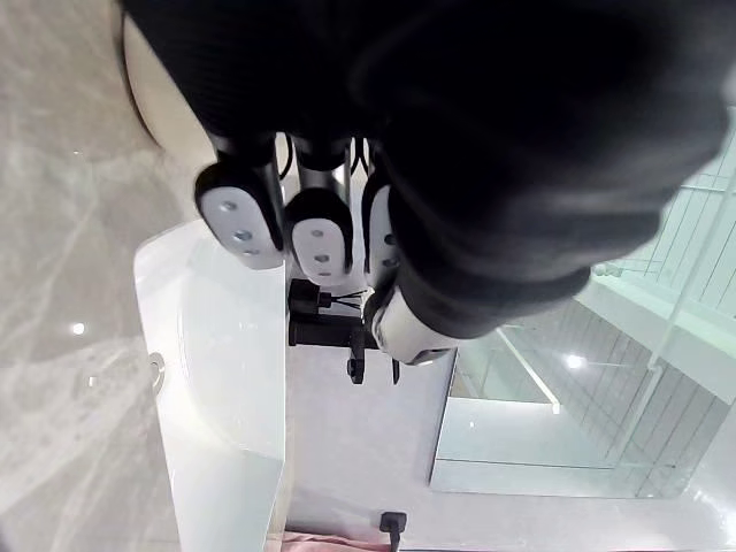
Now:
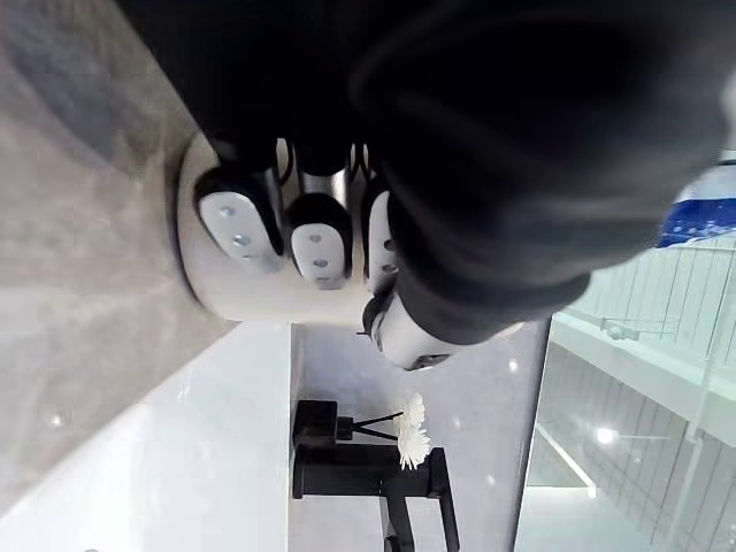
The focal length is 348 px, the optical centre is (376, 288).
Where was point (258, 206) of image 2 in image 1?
on the gripper
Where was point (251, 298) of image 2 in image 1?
hidden
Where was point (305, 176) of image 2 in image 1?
on the gripper
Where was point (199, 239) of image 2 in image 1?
hidden
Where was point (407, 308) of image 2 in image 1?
on the gripper
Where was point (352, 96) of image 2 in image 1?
on the gripper
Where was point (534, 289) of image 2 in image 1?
on the gripper
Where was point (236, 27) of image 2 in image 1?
on the gripper
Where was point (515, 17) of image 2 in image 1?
on the gripper
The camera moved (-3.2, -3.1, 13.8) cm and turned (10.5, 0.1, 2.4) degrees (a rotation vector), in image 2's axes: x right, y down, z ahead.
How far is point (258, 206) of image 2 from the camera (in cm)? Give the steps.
Match in image 1: it moves with the camera, so can't triangulate
Depth ≈ 9.5 cm
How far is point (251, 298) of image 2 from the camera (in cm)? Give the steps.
Match in image 1: hidden, so can't triangulate
Depth ≈ 16.2 cm
